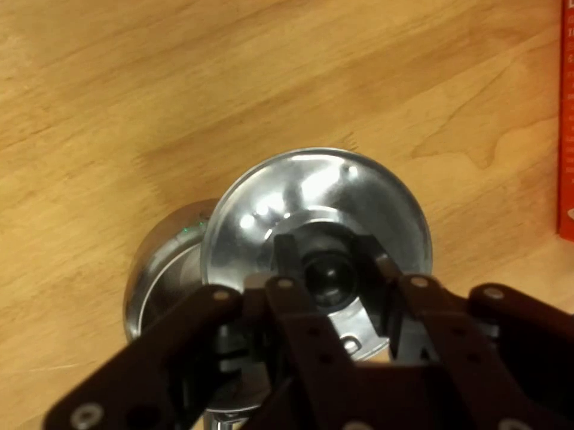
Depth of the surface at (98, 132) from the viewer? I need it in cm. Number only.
24.5

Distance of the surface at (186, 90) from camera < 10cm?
nope

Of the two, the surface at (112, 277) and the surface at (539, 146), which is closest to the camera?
surface at (112, 277)

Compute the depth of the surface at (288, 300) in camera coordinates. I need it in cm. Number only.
11.8

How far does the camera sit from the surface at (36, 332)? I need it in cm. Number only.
25.4

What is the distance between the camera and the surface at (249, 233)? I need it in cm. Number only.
17.4

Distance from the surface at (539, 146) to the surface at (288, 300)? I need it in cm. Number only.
28.8

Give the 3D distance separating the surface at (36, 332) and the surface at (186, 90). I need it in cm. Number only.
17.1

